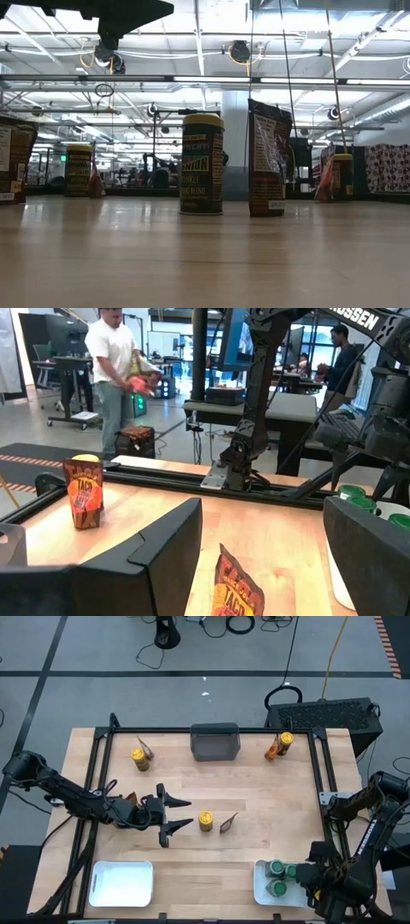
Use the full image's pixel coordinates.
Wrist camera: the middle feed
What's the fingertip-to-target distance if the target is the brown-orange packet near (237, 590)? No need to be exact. 19 centimetres
